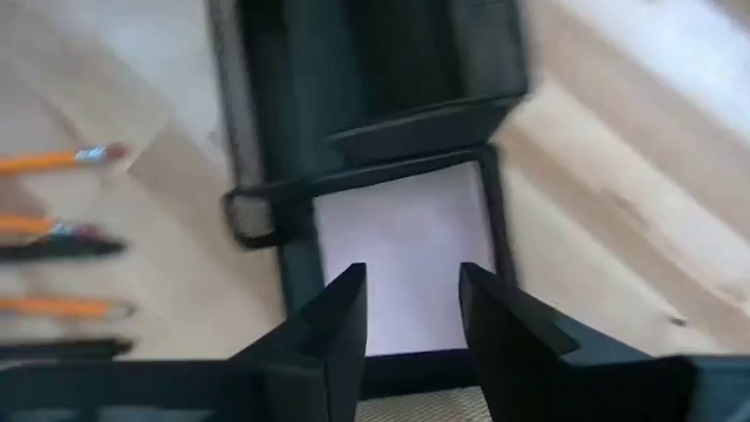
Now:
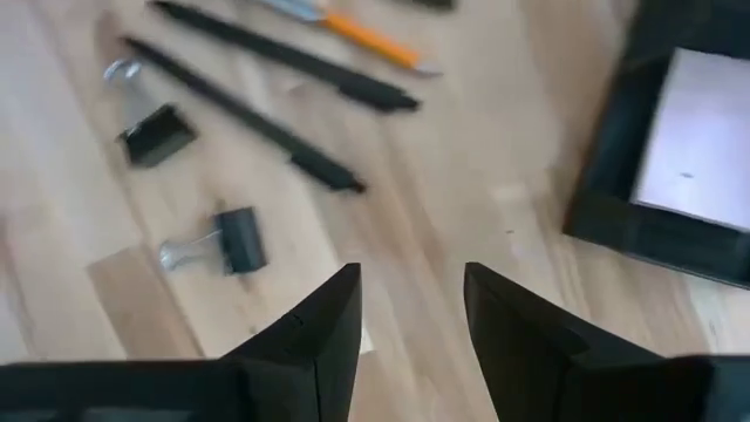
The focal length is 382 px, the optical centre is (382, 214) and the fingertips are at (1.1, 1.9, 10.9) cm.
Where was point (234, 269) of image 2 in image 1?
out of view
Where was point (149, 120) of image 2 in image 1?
out of view
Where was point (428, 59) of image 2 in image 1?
[125, 299]
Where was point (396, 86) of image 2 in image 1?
[109, 336]
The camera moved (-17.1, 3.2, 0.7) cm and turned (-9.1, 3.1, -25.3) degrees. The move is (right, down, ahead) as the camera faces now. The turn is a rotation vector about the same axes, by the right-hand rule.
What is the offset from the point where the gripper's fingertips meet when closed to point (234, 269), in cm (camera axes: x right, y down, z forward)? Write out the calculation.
Same point in image 1: out of view, so can't triangulate
Depth by eye ~ 19.6 cm
Right of the camera = (x - centre x) * depth / focal length = (234 - 382) * 19.6 / 382 = -7.6 cm
Down from the camera = (y - centre y) * depth / focal length = (269 - 214) * 19.6 / 382 = 2.8 cm
Offset = (right, down, depth) - fingertips = (-7.6, 2.8, 19.6) - (1.1, 1.9, 10.9) = (-8.7, 0.9, 8.7) cm
Between the fingers? no
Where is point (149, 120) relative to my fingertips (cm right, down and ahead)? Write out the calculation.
Same point in image 1: out of view, so can't triangulate
Depth by eye ~ 19.0 cm
Right of the camera = (x - centre x) * depth / focal length = (149 - 382) * 19.0 / 382 = -11.6 cm
Down from the camera = (y - centre y) * depth / focal length = (120 - 214) * 19.0 / 382 = -4.7 cm
Offset = (right, down, depth) - fingertips = (-11.6, -4.7, 19.0) - (1.1, 1.9, 10.9) = (-12.7, -6.6, 8.1) cm
Between the fingers? no
